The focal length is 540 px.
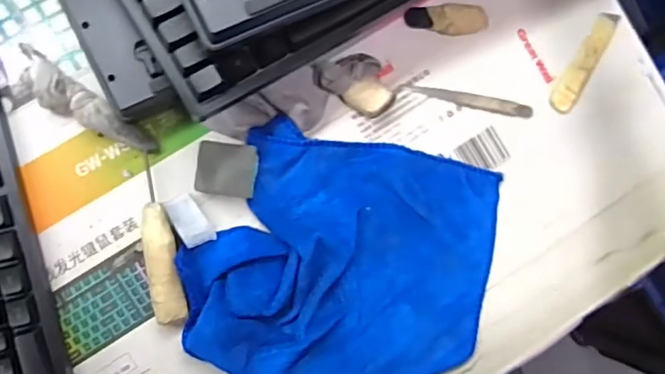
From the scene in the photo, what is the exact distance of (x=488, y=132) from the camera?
1.568ft

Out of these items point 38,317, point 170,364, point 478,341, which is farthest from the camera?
point 478,341

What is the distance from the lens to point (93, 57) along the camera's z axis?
38.0 centimetres

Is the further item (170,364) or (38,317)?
(170,364)

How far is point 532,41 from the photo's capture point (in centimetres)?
48.8

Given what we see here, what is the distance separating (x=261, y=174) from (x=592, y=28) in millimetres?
319

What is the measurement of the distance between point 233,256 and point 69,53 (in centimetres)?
19.9

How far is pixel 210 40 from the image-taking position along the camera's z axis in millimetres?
333

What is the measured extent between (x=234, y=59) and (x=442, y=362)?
0.289 meters

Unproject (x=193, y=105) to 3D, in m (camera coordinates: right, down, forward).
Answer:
(-0.094, -0.055, 0.367)

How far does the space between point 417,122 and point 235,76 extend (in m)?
0.168

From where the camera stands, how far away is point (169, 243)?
39.7 cm

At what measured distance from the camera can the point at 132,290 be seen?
413 mm

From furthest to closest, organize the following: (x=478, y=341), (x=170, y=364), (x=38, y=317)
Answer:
(x=478, y=341)
(x=170, y=364)
(x=38, y=317)

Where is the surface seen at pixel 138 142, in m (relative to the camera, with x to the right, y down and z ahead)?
(-0.148, -0.034, 0.410)

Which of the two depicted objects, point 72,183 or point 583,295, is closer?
point 72,183

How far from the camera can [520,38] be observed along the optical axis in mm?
489

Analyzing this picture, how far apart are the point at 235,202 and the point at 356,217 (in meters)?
0.098

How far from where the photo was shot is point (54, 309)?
391mm

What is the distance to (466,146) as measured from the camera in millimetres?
474

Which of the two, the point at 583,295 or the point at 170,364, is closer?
the point at 170,364

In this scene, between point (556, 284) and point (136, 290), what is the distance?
13.78 inches

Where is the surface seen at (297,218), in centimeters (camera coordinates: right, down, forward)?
(-2.7, 2.5, 42.0)
